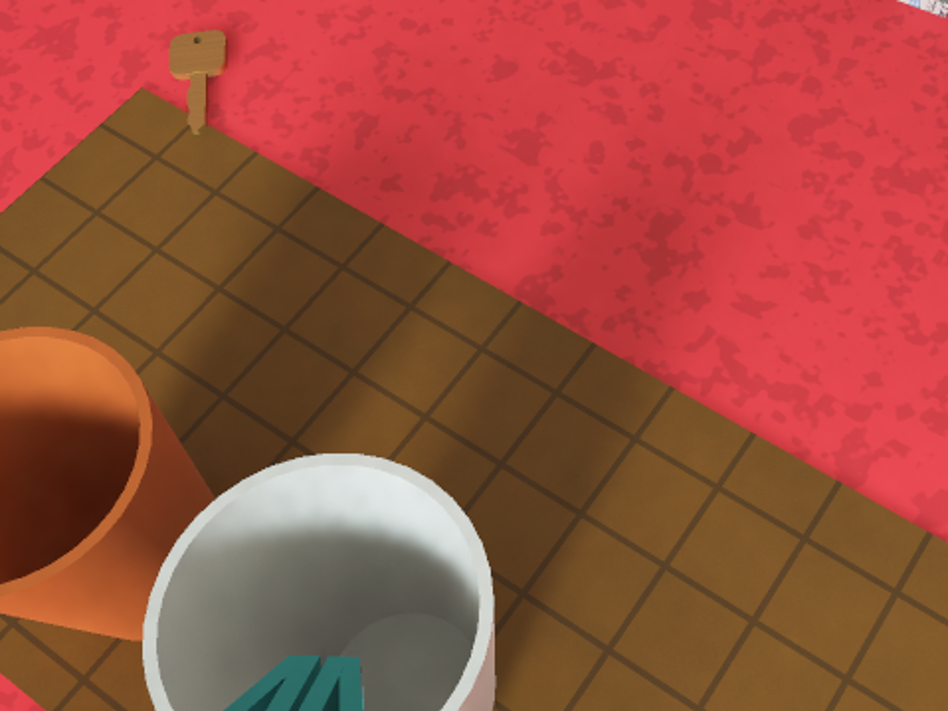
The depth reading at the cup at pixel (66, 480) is twenty-nine centimetres.
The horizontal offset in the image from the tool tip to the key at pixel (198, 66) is fourteen centimetres left.
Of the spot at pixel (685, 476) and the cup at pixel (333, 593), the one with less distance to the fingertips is the cup at pixel (333, 593).
